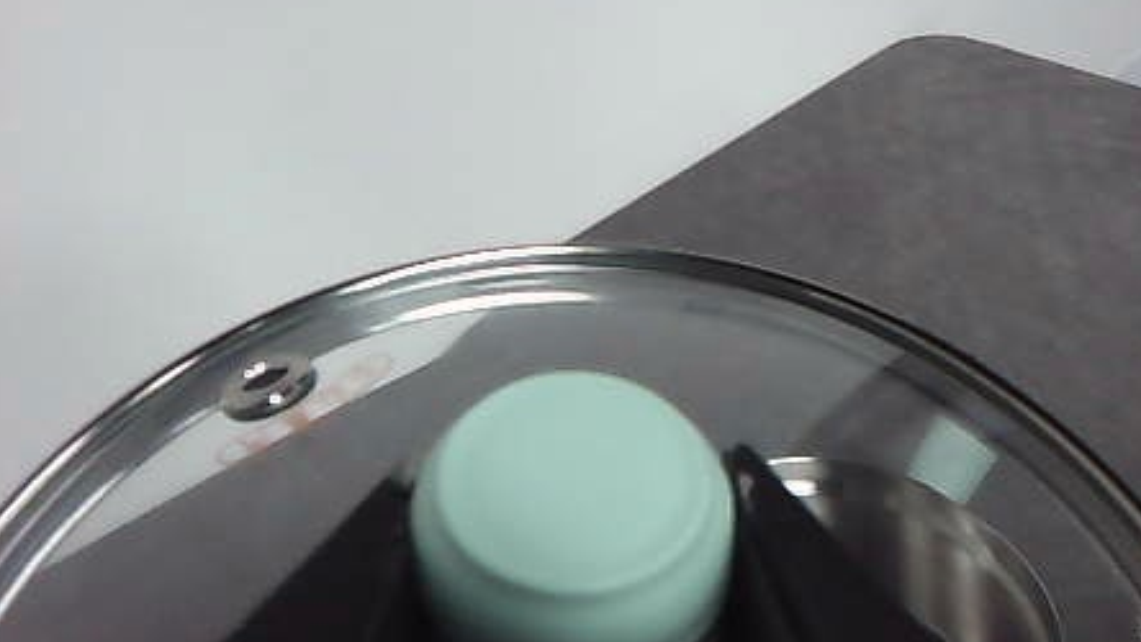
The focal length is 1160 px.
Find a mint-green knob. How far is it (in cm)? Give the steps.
Pixel: (569, 502)
Endpoints: (415, 531), (731, 531)
Size in pixels = 731 - 415 = 316 px
Actual size ~ 2.8 cm
Depth = focal length * actual size / size in pixels = 1160 * 2.8 / 316 = 10.3 cm
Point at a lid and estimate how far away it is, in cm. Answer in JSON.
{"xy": [170, 520], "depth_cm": 15.7}
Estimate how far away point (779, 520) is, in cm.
10.3
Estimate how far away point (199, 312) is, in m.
0.69
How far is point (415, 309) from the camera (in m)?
0.18
